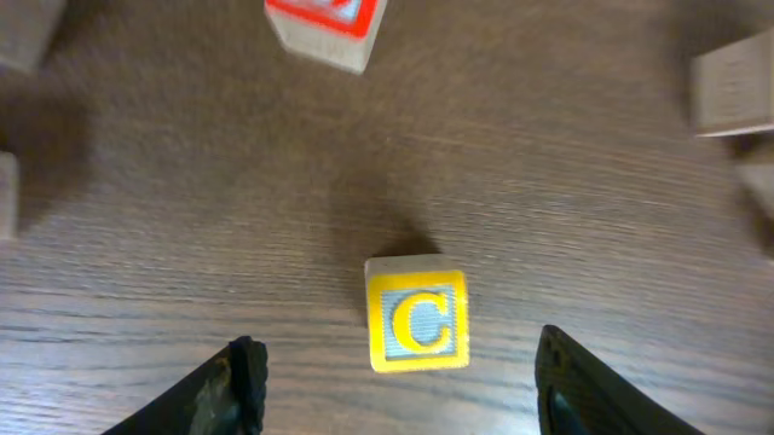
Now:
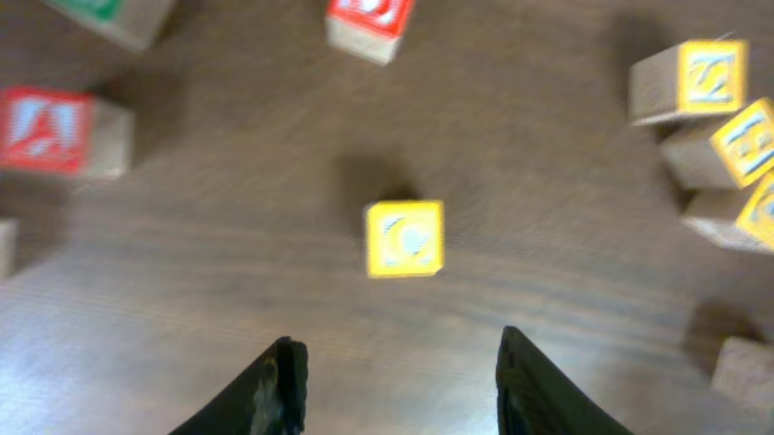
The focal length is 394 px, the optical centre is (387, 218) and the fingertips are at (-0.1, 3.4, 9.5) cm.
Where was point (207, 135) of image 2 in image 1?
[121, 181]
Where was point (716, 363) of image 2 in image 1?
out of view
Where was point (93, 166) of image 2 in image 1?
out of view
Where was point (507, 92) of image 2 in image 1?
[525, 102]
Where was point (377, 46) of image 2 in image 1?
[342, 49]
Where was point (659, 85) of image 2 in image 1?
[740, 86]
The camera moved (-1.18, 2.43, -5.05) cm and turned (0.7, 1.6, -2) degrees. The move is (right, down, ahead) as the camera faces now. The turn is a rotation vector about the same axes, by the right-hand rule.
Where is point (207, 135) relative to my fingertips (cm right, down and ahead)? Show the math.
In image 1: (121, 181)
Lens distortion: small
Corrected for the turn = (121, 181) rotated by (-0.7, -1.6, 2) degrees = (106, 176)
Parallax in x = 106 - 207 = -101 px
Pixels from centre = 106 - 387 = -281 px
Depth = (focal length × move right - pixels from centre × move ahead) / parallax = (394 × (-1.18) - (-281) × (-5.05)) / (-101) = (-464.92 - 1419.05) / (-101) = -1883.97 / (-101) = 18.7 cm
Right of the camera = (x - centre x) × depth / focal length = (207 - 387) × 18.7 / 394 = -8.5 cm
Down from the camera = (y - centre y) × depth / focal length = (135 - 218) × 18.7 / 394 = -3.9 cm
Offset = (right, down, depth) - fingertips = (-8.5, -3.9, 18.7) - (-0.1, 3.4, 9.5) = (-8.4, -7.3, 9.2) cm
Is that point where the fingertips would close? no
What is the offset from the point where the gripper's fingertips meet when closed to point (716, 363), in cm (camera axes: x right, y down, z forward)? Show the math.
In image 1: out of view, so can't triangulate
Depth ≈ 22.0 cm
Right of the camera ≈ 18.6 cm
Down from the camera ≈ 8.2 cm
Offset = (right, down, depth) - fingertips = (18.6, 8.2, 22.0) - (-0.1, 3.4, 9.5) = (18.7, 4.8, 12.5) cm
Is that point where the fingertips would close? no
